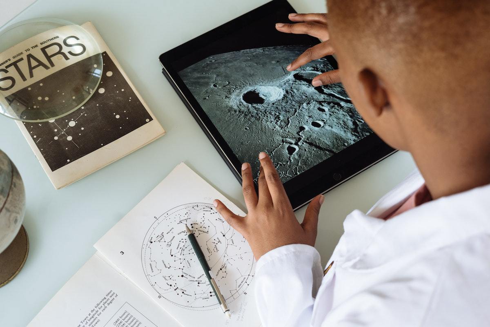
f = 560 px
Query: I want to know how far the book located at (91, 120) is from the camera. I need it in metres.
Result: Depth: 0.795 metres.
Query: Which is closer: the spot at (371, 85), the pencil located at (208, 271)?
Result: That would be the spot at (371, 85).
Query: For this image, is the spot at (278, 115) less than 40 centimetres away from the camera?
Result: no
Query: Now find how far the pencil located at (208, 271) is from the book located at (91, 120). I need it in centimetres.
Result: Estimated: 27.3 centimetres.
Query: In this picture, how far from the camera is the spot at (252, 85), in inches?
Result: Around 31.8 inches.
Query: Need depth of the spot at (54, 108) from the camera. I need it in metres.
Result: That's 0.789 metres.
